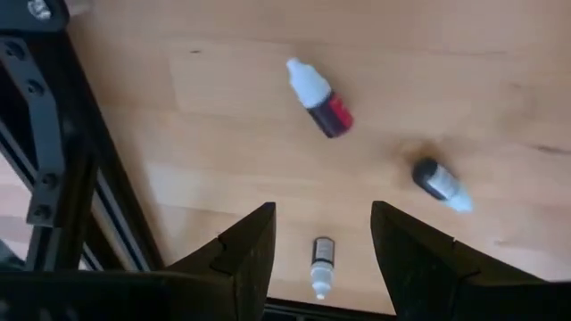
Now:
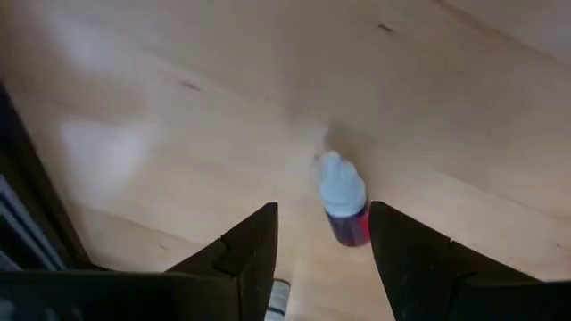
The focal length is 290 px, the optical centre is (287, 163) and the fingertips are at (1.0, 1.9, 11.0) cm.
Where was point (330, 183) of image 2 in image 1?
[296, 79]
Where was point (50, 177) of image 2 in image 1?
[131, 185]
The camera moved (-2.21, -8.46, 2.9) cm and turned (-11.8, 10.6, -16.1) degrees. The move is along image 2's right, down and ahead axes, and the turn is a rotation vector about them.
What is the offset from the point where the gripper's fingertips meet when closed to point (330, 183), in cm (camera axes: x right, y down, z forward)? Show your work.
In image 1: (296, 79)
Lens distortion: small
Without the rotation = (296, 79) rotated by (11.8, -10.6, 16.1) degrees = (275, 8)
Disparity in y = 8 - 183 = -175 px
Pixels from centre = 8 - 163 = -155 px
Depth = (focal length · move down - pixels from centre · move ahead) / disparity = (290 · (-8.46) - (-155) · 2.9) / (-175) = (-2453.4 - (-449.5)) / (-175) = -2003.9 / (-175) = 11.5 cm
Right of the camera = (x - centre x) · depth / focal length = (330 - 287) · 11.5 / 290 = 1.7 cm
Down from the camera = (y - centre y) · depth / focal length = (183 - 163) · 11.5 / 290 = 0.8 cm
Offset = (right, down, depth) - fingertips = (1.7, 0.8, 11.5) - (1.0, 1.9, 11.0) = (0.7, -1.1, 0.5) cm
Is that point where the fingertips would close? maybe
